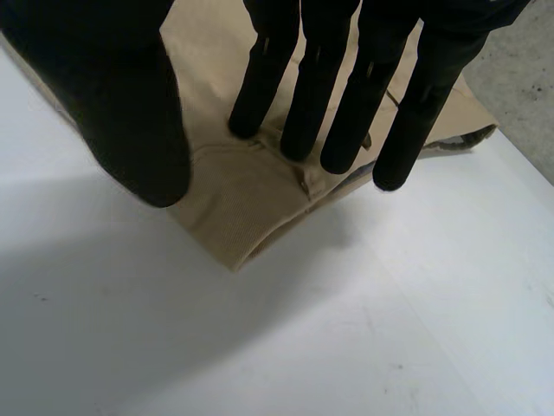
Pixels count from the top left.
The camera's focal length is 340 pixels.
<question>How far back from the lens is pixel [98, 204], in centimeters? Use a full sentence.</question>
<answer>Measured from the camera, pixel [98, 204] is 11.3 centimeters away.</answer>
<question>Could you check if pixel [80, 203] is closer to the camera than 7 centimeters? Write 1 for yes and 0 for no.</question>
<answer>0</answer>
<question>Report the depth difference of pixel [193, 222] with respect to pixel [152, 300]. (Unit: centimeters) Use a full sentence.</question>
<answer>Seen from the camera, pixel [193, 222] lies further off than pixel [152, 300] by about 2.5 centimeters.</answer>
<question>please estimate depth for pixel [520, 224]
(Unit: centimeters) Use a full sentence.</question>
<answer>Measured from the camera, pixel [520, 224] is 32.5 centimeters away.</answer>
